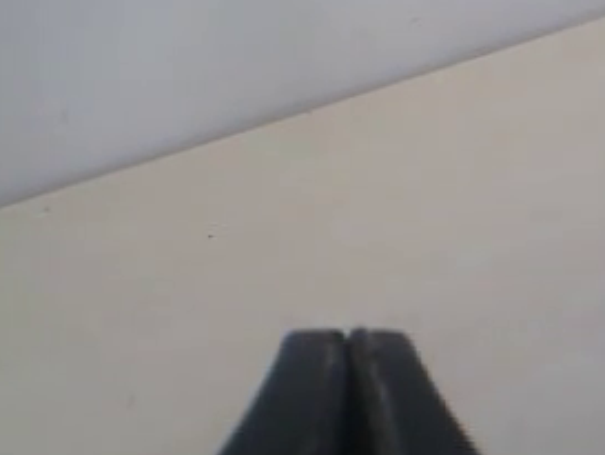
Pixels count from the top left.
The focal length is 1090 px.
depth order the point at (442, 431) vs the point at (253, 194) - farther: the point at (253, 194)
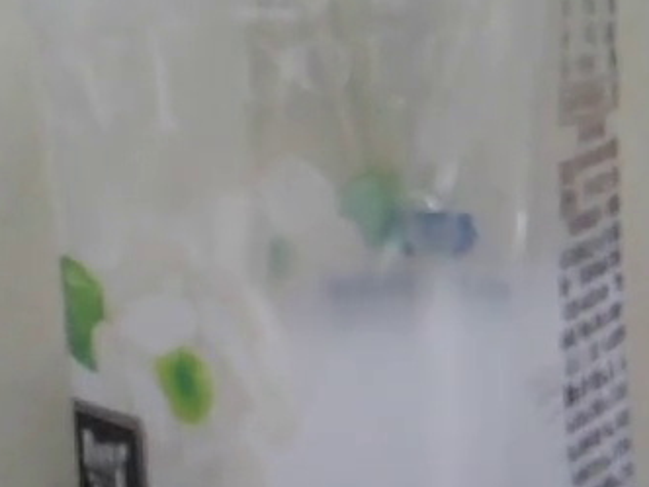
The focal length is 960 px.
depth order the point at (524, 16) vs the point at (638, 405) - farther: the point at (638, 405)
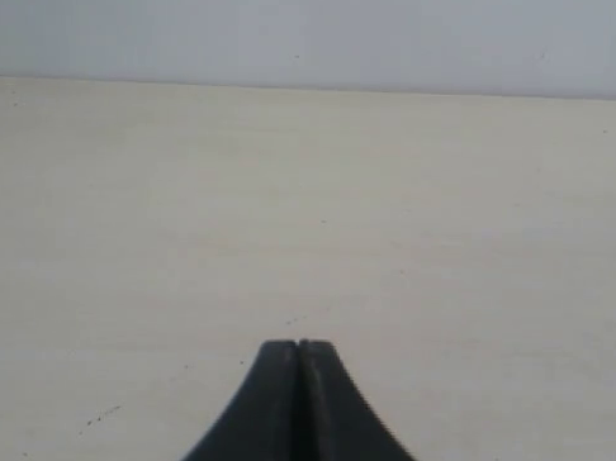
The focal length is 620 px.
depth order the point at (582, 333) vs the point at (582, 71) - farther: the point at (582, 71)
